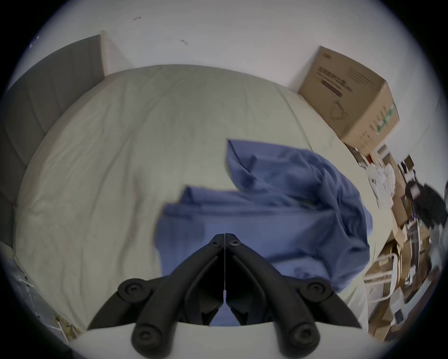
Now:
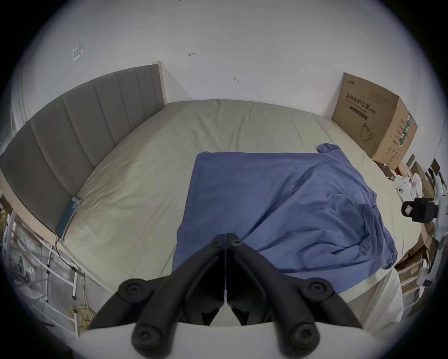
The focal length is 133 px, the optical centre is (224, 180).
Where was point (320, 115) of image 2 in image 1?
[283, 86]
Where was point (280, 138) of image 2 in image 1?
[215, 103]
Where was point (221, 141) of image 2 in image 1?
[131, 112]
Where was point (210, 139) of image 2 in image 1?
[119, 112]
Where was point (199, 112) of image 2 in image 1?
[130, 80]
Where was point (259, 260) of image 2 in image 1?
on the gripper
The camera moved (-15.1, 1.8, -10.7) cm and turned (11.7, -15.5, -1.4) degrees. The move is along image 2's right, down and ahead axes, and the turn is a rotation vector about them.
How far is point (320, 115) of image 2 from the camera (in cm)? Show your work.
Match in image 1: (283, 86)
Lens distortion: too large to triangulate
Estimated depth ≈ 87.2 cm
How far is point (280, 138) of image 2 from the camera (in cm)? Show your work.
Match in image 1: (215, 103)
Lens distortion: too large to triangulate
Estimated depth ≈ 50.2 cm
